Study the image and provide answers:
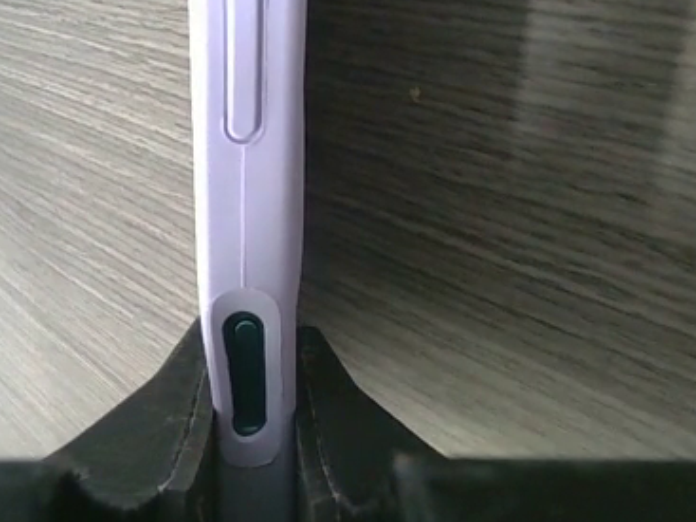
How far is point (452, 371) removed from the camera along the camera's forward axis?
0.464 ft

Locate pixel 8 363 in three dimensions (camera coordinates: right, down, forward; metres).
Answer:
(-0.161, 0.049, 0.338)

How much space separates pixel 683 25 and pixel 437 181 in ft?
0.149

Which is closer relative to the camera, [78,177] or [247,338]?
[247,338]

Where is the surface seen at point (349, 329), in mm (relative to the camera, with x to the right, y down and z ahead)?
(0, 14, 158)

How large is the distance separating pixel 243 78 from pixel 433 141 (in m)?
0.052

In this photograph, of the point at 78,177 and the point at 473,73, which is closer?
the point at 473,73

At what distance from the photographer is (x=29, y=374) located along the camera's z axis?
320mm

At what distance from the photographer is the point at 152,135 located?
18.6 centimetres

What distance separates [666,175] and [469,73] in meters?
0.033

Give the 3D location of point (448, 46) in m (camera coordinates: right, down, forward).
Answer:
(0.016, -0.034, 0.119)

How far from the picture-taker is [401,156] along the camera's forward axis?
13.3 centimetres

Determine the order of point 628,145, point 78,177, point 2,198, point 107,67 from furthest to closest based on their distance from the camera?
point 2,198
point 78,177
point 107,67
point 628,145

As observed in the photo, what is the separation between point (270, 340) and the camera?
0.094m

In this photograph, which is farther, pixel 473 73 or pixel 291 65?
pixel 473 73

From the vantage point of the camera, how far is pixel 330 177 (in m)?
0.147

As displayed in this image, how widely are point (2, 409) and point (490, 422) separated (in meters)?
0.309

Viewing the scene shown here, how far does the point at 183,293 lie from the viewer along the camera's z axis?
0.201m

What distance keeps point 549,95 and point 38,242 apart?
20.9 cm

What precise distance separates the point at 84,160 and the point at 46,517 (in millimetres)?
195

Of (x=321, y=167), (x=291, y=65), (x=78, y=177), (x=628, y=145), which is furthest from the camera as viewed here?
(x=78, y=177)

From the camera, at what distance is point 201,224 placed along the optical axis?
0.289 ft

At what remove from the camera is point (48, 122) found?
22.5 cm
